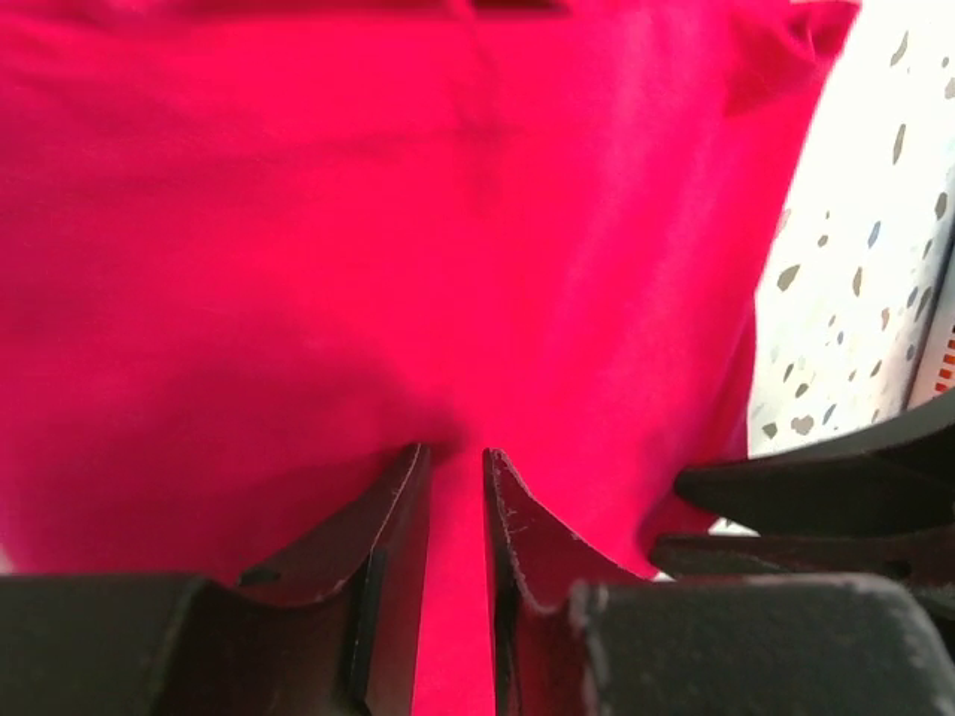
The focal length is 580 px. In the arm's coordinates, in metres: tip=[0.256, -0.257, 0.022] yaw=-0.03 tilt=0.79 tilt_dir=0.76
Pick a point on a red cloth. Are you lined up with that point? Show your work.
Red cloth: at (314, 239)
Spot straight below the gripper: (439, 448)
Gap right in the picture ≈ -0.031 m
Gap up in the picture ≈ 0.056 m
Picture right, in the arm's axes = (cos(yaw), sin(yaw)) = (cos(-0.03), sin(-0.03)) = (1.000, -0.030)
Picture up, in the arm's axes = (-sin(yaw), cos(yaw)) = (0.030, 1.000)
Move = gap right × picture right + gap up × picture up = -0.031 × (1.000, -0.030) + 0.056 × (0.030, 1.000) = (-0.029, 0.057) m
New position = tip + move = (0.256, -0.257) + (-0.029, 0.057) = (0.227, -0.200) m
Distance to move = √((-0.029)² + 0.057²) = 0.064 m
Lined up (within 0.02 m)? 0.064 ≥ 0.02, so no
